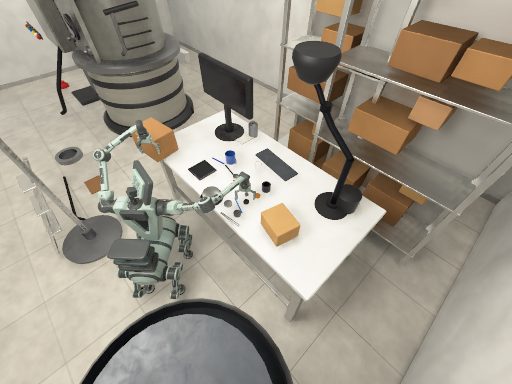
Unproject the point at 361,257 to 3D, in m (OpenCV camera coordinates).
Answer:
(1.053, 0.654, 2.425)

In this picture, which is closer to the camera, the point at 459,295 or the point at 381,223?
the point at 459,295

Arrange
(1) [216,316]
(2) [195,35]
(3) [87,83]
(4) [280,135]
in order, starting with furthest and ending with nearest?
(2) [195,35], (3) [87,83], (4) [280,135], (1) [216,316]

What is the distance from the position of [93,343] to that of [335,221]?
2.12 meters

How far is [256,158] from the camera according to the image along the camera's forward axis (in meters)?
2.21

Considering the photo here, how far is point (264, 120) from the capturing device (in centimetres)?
398.0

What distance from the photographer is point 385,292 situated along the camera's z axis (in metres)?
2.21

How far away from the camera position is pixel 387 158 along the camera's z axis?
208.9 cm

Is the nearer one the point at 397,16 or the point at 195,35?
the point at 397,16

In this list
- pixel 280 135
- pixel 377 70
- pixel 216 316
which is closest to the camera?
pixel 216 316

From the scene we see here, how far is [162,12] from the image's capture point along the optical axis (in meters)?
5.70

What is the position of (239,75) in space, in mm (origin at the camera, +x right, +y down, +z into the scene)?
(-126, -889, 1853)

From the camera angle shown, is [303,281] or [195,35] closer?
[303,281]

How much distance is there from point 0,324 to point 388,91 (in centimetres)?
377.7

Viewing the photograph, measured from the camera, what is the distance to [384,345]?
193.6cm

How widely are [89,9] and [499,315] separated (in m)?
4.31

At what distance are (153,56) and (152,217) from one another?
8.091ft

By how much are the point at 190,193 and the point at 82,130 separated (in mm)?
2281

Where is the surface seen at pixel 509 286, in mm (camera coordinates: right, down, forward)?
(1520, 567, 1457)

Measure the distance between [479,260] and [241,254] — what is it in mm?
2088

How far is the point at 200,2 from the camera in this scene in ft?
15.85

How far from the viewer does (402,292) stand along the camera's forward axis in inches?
86.84

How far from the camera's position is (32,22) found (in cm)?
438.7
